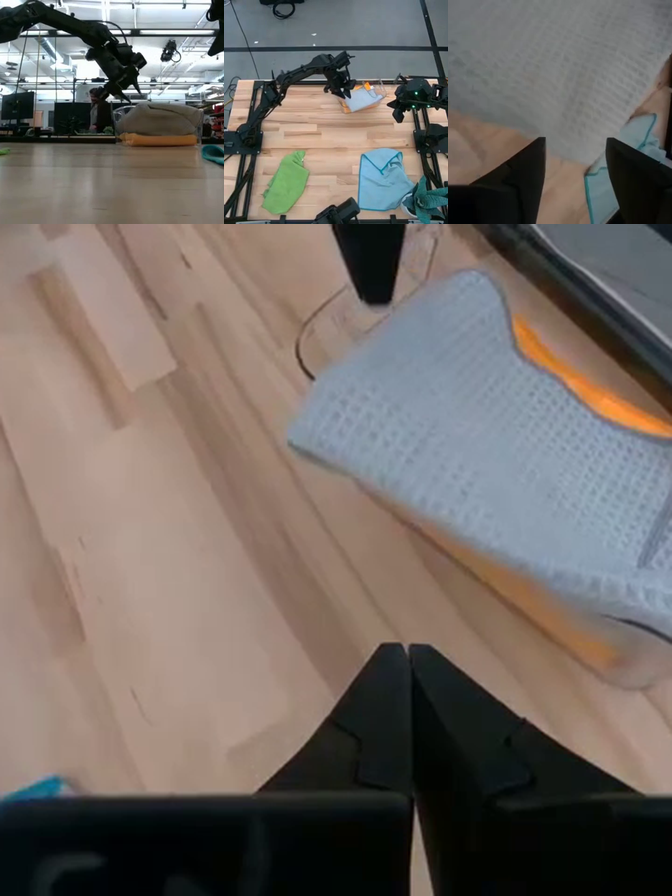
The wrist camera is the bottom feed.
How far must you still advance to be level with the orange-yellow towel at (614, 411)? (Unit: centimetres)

28.7

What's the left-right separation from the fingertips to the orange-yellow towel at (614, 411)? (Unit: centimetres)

right 15.0

